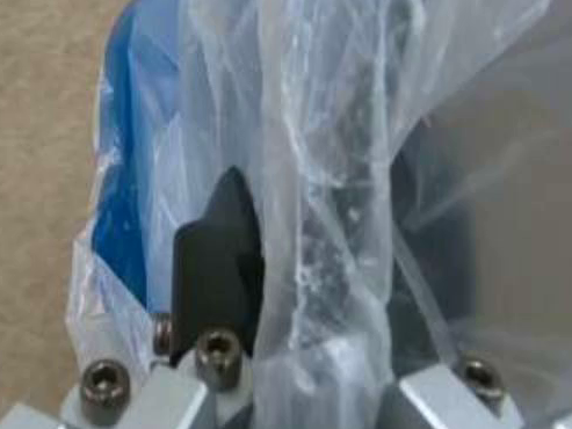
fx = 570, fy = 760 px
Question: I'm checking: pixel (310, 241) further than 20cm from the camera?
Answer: No

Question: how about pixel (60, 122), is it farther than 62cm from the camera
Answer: No

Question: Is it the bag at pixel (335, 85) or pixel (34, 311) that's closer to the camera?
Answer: The bag at pixel (335, 85)

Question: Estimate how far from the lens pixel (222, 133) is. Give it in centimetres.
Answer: 16.2cm

